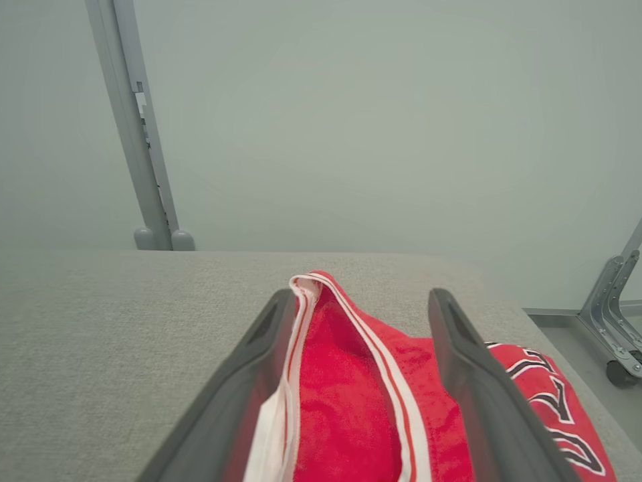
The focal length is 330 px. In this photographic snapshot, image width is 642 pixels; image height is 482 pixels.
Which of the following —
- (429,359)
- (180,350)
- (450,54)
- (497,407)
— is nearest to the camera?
(497,407)

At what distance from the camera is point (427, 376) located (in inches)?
7.27

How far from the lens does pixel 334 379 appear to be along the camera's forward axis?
181mm

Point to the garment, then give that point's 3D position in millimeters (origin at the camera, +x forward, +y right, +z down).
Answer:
(342, 401), at (169, 11, 85)

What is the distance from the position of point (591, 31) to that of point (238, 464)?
2.348 ft

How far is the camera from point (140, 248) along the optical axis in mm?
707

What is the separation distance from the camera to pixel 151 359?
0.226 m

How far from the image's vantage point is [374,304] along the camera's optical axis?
29.5cm

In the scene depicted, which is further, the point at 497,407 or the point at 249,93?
the point at 249,93

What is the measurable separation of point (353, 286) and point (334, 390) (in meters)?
0.153

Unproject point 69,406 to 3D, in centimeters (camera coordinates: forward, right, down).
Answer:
(19.3, -14.5, 9.5)

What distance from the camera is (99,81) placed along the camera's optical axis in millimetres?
576

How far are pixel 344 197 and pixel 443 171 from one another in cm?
19.2

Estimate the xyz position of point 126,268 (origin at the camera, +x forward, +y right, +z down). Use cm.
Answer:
(34.3, -19.1, 2.8)

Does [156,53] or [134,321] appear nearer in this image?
[134,321]

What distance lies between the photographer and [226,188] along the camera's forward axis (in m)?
0.648

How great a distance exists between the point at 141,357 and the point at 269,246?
0.479 meters

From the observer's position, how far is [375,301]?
299 mm
